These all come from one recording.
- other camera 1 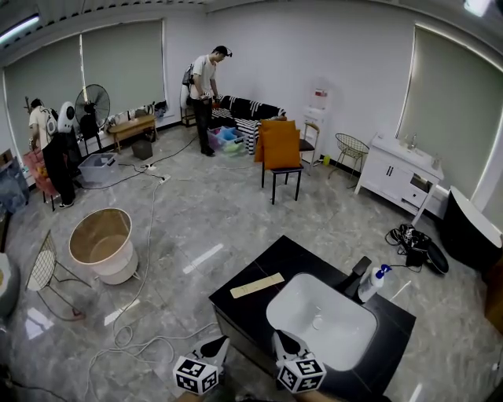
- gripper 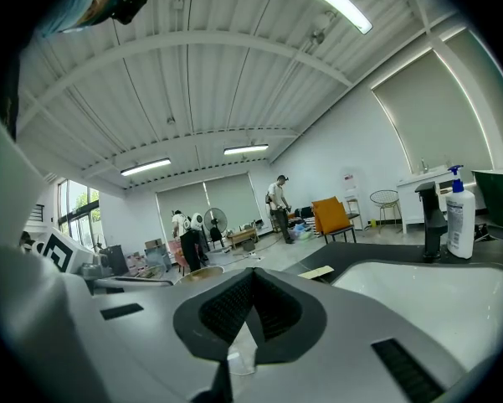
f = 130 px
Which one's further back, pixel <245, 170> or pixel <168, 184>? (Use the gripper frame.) pixel <245, 170>
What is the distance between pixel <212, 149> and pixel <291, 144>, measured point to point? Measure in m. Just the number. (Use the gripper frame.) 2.52
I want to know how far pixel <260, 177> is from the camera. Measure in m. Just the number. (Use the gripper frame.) 5.08
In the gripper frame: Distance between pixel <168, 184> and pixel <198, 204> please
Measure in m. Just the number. 1.32
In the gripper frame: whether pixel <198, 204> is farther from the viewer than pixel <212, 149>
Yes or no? Yes.
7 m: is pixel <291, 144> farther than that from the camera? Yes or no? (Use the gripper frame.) No.
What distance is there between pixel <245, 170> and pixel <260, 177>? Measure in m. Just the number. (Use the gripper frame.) 0.67
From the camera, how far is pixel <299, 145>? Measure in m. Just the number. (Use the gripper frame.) 3.63
